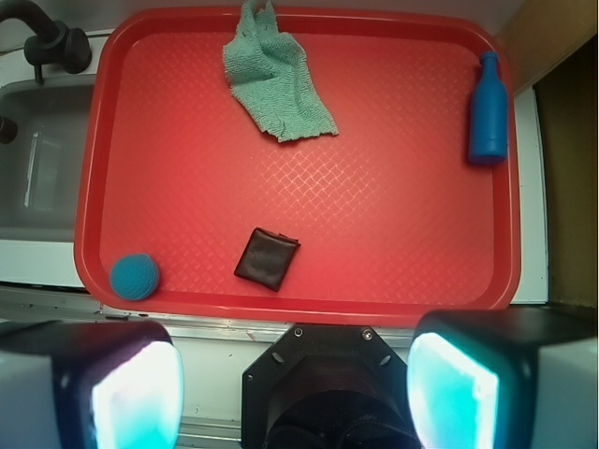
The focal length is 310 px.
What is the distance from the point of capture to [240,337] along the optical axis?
11.45 inches

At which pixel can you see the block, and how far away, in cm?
[266, 260], 27.9 cm

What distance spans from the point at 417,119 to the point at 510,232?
0.139 meters

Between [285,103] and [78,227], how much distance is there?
23.3 centimetres

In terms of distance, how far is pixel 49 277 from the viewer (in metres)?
0.307

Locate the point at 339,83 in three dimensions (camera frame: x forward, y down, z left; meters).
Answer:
(0.306, -0.146, -0.055)

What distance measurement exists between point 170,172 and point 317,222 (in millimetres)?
152

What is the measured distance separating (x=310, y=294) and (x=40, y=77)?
379 mm

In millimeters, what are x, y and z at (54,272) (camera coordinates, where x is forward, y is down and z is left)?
(308, 46, 240)

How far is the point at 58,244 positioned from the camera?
12.23 inches

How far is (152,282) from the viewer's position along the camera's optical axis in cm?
27.2

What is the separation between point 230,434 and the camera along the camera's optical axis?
0.913 feet

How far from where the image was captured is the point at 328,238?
11.55 inches

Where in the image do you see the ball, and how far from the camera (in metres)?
(137, 277), 0.268 metres

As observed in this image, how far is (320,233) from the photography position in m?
0.294

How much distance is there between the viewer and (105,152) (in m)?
0.302
